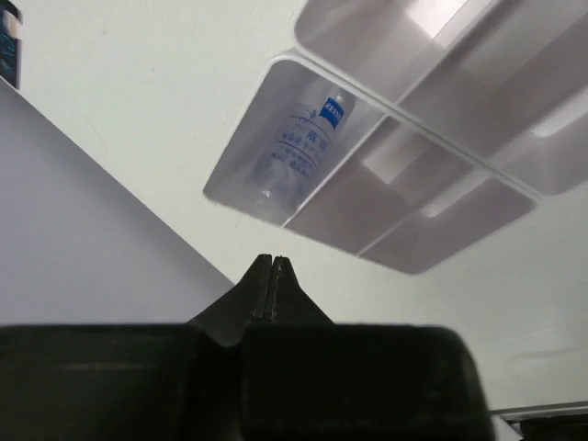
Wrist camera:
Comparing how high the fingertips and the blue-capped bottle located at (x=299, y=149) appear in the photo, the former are lower.
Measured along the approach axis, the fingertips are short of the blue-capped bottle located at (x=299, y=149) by 7.6 cm.
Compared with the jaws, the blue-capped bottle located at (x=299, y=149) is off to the right.
